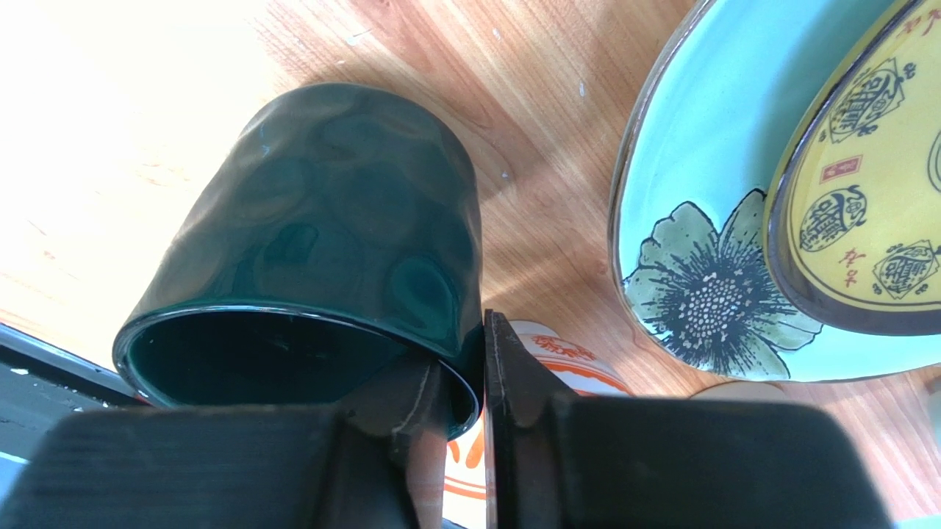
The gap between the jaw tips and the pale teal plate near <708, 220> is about 3 in.
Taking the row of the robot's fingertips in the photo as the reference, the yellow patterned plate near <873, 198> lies above it.
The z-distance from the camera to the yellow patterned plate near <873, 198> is 6 in.
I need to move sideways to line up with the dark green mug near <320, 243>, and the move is 1 in to the left.
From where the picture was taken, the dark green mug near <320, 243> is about 4 in away.
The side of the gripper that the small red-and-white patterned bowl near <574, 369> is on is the right.
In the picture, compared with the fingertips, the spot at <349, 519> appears lower.
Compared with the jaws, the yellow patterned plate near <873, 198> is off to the right.
